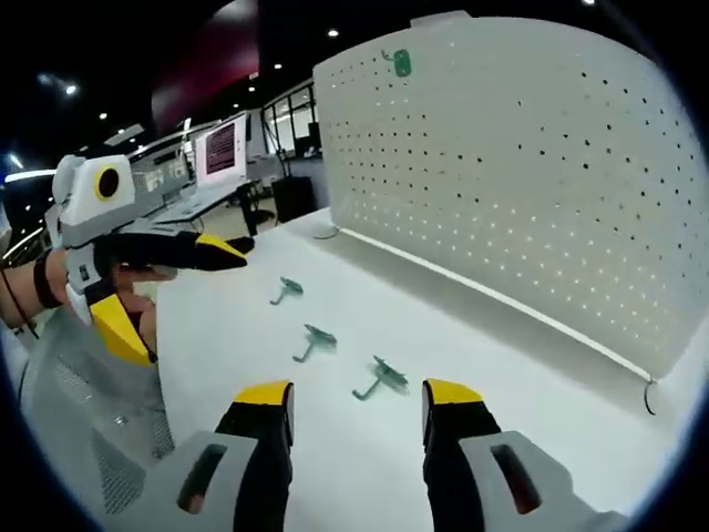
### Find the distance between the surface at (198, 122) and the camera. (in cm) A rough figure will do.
The depth is 365 centimeters.

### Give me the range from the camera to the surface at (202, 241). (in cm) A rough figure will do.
The depth is 16 centimeters.

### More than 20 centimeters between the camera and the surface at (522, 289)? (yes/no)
Yes.

